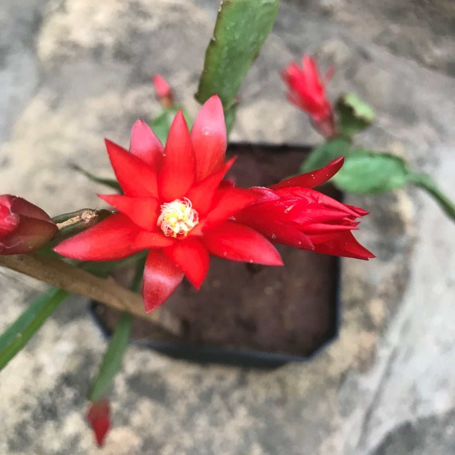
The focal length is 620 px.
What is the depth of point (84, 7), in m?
0.312
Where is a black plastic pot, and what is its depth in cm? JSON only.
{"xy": [248, 353], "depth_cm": 23.2}
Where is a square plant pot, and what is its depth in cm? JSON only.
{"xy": [252, 291], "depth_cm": 24.3}
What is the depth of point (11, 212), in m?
0.136
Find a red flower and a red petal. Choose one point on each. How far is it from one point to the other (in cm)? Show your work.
Red flower: pixel (174, 208), depth ≈ 14.4 cm
Red petal: pixel (177, 162), depth ≈ 14.2 cm
Offset across the image ≈ 1.1 cm
Depth offset = 14.4 - 14.2 = 0.2 cm
Total distance = sqrt(offset across the image^2 + depth offset^2) = sqrt(1.1^2 + 0.2^2) = 1.1 cm
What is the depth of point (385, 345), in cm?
25.9
